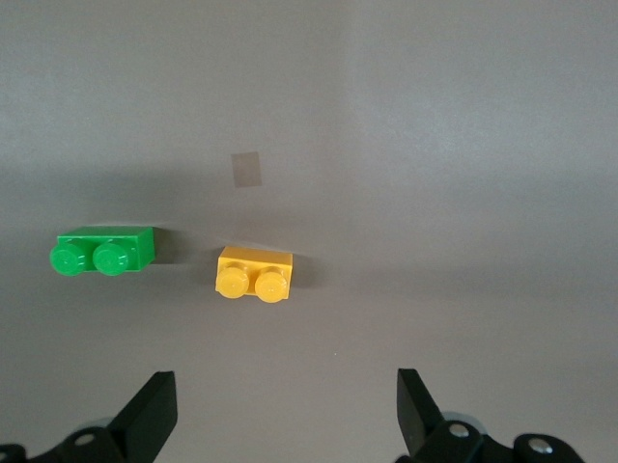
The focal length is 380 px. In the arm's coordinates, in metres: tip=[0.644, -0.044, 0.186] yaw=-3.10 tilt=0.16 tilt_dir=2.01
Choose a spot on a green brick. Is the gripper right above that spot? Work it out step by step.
Green brick: at (112, 251)
Where the gripper would land: (287, 266)
Gap right in the picture ≈ -0.132 m
Gap up in the picture ≈ 0.025 m
Picture right, in the arm's axes = (cos(yaw), sin(yaw)) = (cos(-3.10), sin(-3.10)) = (-0.999, -0.042)
Picture up, in the arm's axes = (-sin(yaw), cos(yaw)) = (0.042, -0.999)
Move = gap right × picture right + gap up × picture up = -0.132 × (-0.999, -0.042) + 0.025 × (0.042, -0.999) = (0.133, -0.019) m
New position = tip + move = (0.644, -0.044) + (0.133, -0.019) = (0.777, -0.063) m
Distance to move = √(0.133² + (-0.019)²) = 0.134 m
Lined up (within 0.02 m)? 0.134 ≥ 0.02, so no
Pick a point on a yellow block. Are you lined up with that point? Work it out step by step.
Yellow block: at (254, 272)
Where the gripper would land: (287, 266)
Gap right in the picture ≈ -0.028 m
Gap up in the picture ≈ -0.004 m
Picture right, in the arm's axes = (cos(yaw), sin(yaw)) = (cos(-3.10), sin(-3.10)) = (-0.999, -0.042)
Picture up, in the arm's axes = (-sin(yaw), cos(yaw)) = (0.042, -0.999)
Move = gap right × picture right + gap up × picture up = -0.028 × (-0.999, -0.042) + (-0.004) × (0.042, -0.999) = (0.028, 0.005) m
New position = tip + move = (0.644, -0.044) + (0.028, 0.005) = (0.672, -0.039) m
Distance to move = √(0.028² + 0.005²) = 0.028 m
Lined up (within 0.02 m)? 0.028 ≥ 0.02, so no
